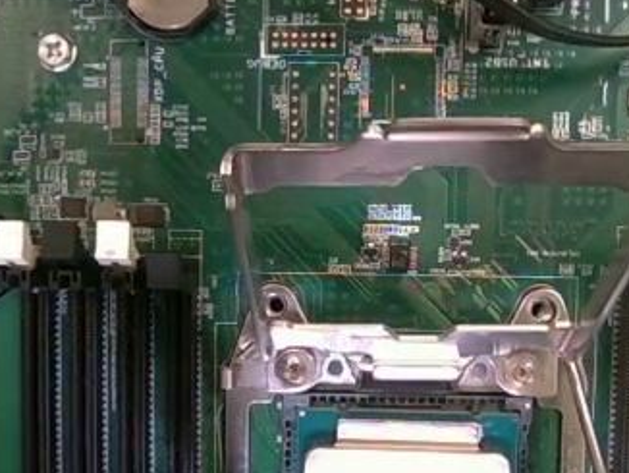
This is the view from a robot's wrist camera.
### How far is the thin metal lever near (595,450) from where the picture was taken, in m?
That's 0.149 m.

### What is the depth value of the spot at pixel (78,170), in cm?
About 16.4 cm from the camera.

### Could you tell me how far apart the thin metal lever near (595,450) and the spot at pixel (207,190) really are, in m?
About 0.096 m, straight-line.

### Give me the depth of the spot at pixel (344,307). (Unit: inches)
Looks like 6.3 in.

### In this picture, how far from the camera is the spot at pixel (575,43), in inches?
About 5.8 in.

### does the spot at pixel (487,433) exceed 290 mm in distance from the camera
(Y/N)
N

